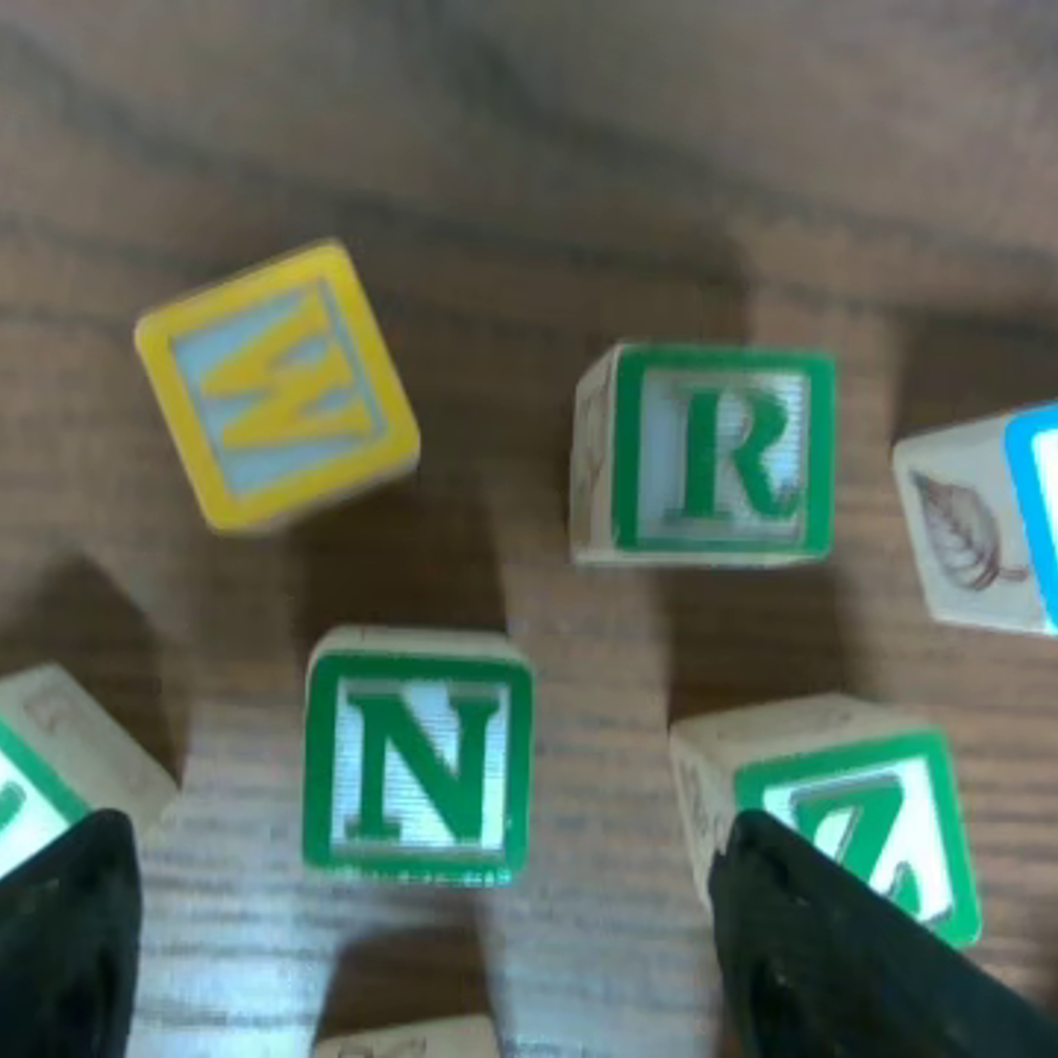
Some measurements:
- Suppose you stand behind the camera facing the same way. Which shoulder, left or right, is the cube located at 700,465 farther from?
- Left.
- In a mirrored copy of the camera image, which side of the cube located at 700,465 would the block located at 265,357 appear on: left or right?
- Right.
